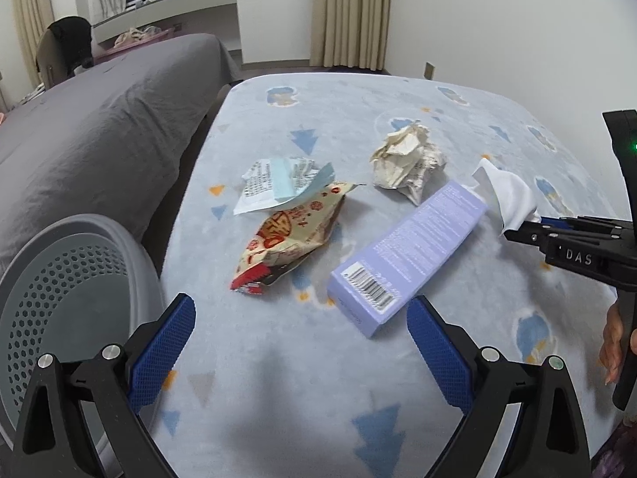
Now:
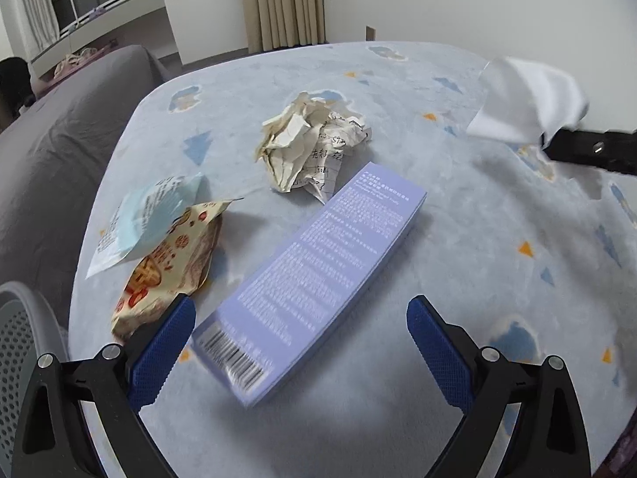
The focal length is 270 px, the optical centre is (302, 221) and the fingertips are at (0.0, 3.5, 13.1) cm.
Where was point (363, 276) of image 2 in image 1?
[451, 249]
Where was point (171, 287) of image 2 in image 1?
[302, 239]
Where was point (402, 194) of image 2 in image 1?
[473, 205]
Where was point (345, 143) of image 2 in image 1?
[437, 163]
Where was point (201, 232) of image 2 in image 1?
[336, 201]
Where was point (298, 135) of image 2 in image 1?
[414, 149]
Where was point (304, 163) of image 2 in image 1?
[410, 170]
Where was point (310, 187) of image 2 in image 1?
[406, 190]
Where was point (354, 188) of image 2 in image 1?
[443, 194]
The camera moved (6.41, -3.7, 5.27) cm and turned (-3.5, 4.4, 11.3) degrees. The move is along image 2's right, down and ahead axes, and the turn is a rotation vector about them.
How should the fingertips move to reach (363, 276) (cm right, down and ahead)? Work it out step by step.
In image 1: (451, 249)
Lens distortion: significant, but it mostly cancels in the depth
With the camera's turn undone = (451, 249) rotated by (3.5, -4.4, -11.3) degrees = (426, 205)
Shift in y = 205 − 276 = -71 px
Pixels from centre = 205 − 221 = -16 px
Depth = (focal length × move down − pixels from centre × move ahead) / shift = (270 × (-3.7) − (-16) × 5.27) / (-71) = (-999 − (-84.32)) / (-71) = -914.68 / (-71) = 12.9 cm
Right of the camera = (x − centre x) × depth / focal length = (363 − 302) × 12.9 / 270 = 2.9 cm
Down from the camera = (y − centre y) × depth / focal length = (276 − 221) × 12.9 / 270 = 2.6 cm
Offset = (right, down, depth) − fingertips = (2.9, 2.6, 12.9) − (0.0, 3.5, 13.1) = (2.9, -0.9, -0.2) cm
If I closed now, would that point be between the fingertips? maybe
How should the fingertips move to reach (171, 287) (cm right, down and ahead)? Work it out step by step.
In image 1: (302, 239)
Lens distortion: too large to triangulate
Depth ≈ 14.4 cm
Right of the camera ≈ -7.8 cm
Down from the camera ≈ 3.9 cm
Offset = (right, down, depth) − fingertips = (-7.8, 3.9, 14.4) − (0.0, 3.5, 13.1) = (-7.8, 0.4, 1.3) cm
If I closed now, would that point be between the fingertips? no
